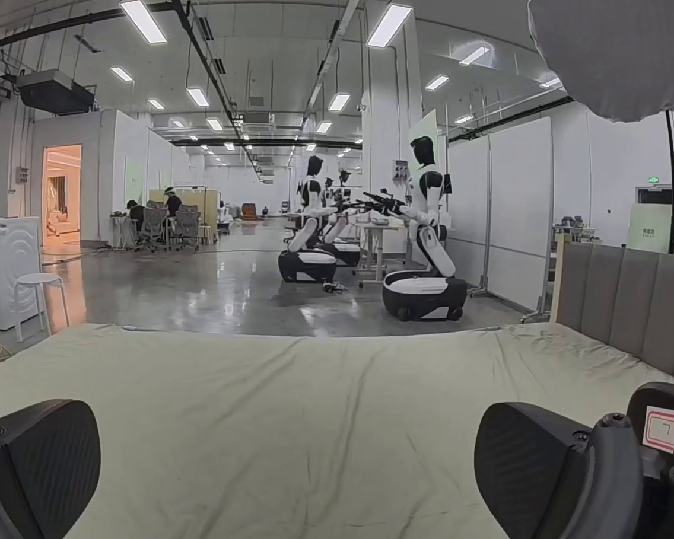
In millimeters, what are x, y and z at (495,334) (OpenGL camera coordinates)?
(610, -255, -1205)

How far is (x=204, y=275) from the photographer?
4.496 m

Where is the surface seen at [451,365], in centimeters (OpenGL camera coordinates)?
(34.7, -28.8, -95.7)

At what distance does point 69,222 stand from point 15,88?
3455mm

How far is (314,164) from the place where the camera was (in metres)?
4.139

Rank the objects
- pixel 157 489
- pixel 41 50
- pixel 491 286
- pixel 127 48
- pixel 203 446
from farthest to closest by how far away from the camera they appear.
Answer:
pixel 127 48, pixel 41 50, pixel 491 286, pixel 203 446, pixel 157 489

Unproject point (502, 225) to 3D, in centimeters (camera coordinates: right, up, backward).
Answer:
(178.2, 43.5, -334.9)

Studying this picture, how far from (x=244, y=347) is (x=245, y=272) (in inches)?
157.22

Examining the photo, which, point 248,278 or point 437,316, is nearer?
point 437,316

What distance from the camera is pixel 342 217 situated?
5.467 meters

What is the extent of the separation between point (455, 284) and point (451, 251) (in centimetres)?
183.5

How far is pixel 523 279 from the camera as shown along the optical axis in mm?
3047

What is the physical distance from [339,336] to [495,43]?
8.449 m

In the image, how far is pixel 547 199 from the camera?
261.1 cm

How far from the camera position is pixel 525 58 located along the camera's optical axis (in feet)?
22.516

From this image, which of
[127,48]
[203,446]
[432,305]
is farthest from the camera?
[127,48]

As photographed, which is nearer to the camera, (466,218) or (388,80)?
(466,218)

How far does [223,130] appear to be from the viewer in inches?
312.10

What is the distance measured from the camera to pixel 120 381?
703 mm

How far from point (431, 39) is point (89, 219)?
8900 mm

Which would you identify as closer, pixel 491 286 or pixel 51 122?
pixel 491 286

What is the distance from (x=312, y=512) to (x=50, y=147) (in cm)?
875.0

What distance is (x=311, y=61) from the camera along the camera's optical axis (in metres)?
7.554
